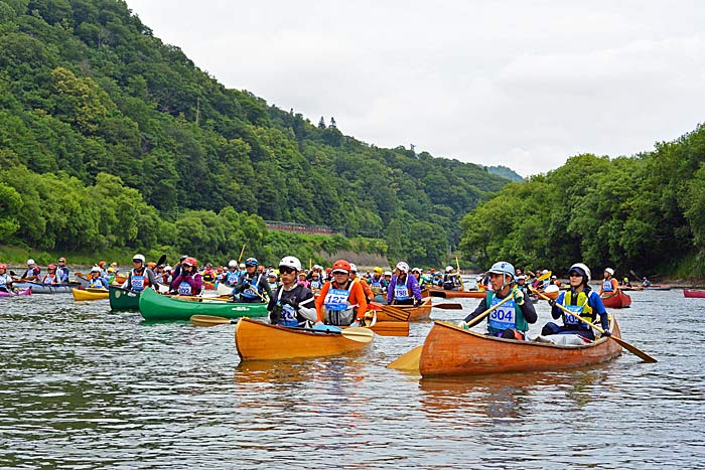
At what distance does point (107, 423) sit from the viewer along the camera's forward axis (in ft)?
42.8

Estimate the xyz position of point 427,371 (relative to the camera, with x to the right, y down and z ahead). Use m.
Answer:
(1.35, 2.46, 17.05)

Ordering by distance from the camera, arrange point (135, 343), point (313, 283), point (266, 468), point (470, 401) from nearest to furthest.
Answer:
point (266, 468) < point (470, 401) < point (135, 343) < point (313, 283)

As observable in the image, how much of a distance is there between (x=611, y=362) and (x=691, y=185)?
60163 mm

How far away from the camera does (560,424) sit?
1343 centimetres

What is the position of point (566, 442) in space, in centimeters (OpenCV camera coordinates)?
(276, 268, 1223)

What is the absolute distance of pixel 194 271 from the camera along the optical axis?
3334 cm

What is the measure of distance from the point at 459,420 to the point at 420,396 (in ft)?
6.60

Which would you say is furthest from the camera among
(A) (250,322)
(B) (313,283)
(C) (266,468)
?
(B) (313,283)

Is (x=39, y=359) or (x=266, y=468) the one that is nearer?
(x=266, y=468)

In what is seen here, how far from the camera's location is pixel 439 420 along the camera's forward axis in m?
13.5

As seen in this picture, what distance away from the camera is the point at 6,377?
17.0 meters

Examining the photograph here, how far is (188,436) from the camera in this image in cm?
1237

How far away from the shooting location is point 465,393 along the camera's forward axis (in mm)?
15711

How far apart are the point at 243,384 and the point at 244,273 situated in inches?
667

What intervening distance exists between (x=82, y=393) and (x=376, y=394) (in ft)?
15.8

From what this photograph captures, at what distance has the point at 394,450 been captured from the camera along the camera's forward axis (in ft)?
38.1

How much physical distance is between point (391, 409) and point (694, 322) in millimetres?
23649

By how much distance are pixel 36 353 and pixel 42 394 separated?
605cm

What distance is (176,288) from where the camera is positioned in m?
32.9

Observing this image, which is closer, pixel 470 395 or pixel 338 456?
pixel 338 456

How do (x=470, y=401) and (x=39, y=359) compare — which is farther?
(x=39, y=359)

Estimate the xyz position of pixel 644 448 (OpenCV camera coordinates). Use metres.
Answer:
(3.70, 2.71, 12.03)
